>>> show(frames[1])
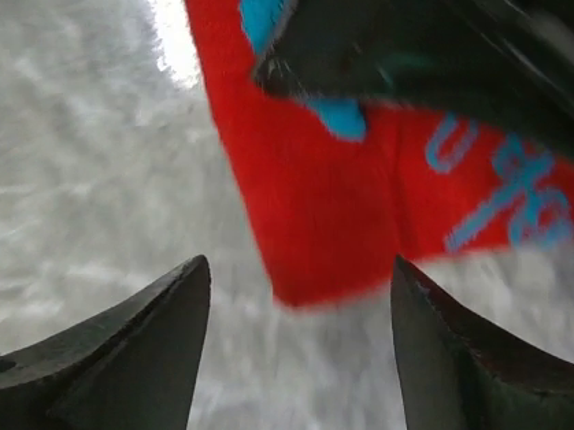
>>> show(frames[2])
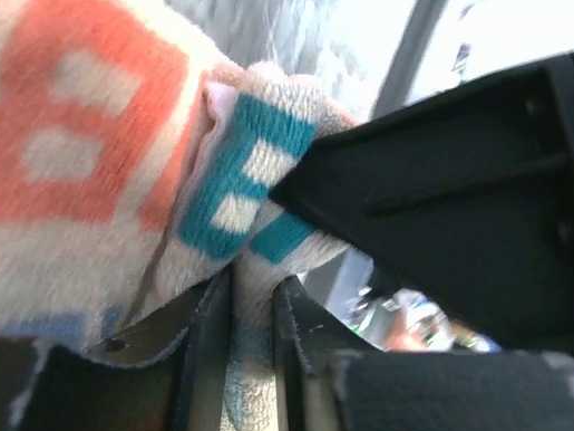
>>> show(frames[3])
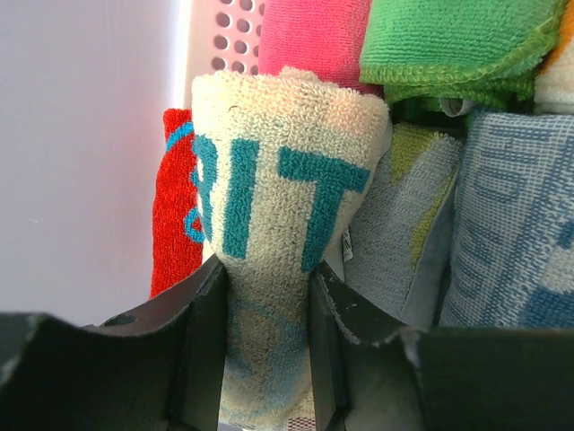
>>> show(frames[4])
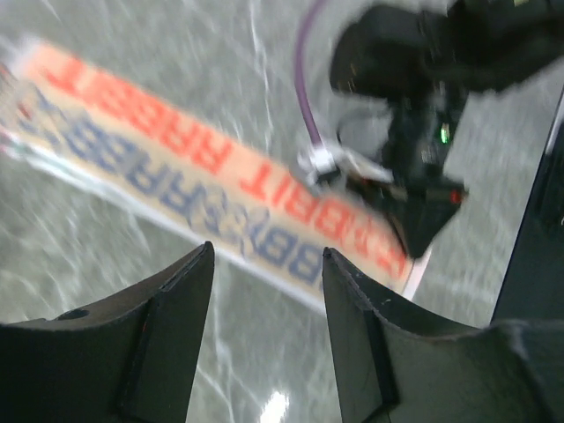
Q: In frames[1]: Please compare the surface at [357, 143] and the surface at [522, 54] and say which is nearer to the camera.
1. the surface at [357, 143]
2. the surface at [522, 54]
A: 2
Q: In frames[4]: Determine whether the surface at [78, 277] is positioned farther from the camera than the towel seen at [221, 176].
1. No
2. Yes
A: 1
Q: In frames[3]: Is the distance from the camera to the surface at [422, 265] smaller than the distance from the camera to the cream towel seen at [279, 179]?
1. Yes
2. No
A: 2
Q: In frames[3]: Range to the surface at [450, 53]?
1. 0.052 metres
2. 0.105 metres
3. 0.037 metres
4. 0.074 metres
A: 2
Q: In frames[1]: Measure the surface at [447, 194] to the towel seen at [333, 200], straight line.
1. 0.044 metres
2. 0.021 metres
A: 1
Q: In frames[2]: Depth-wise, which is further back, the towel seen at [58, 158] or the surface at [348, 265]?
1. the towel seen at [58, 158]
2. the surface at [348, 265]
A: 2
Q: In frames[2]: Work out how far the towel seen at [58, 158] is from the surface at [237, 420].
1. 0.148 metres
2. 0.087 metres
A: 2
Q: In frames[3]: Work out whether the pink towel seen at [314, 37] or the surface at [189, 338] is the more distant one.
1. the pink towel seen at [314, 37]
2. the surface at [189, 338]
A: 1
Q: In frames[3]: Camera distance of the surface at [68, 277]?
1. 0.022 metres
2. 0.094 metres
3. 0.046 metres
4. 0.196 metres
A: 4
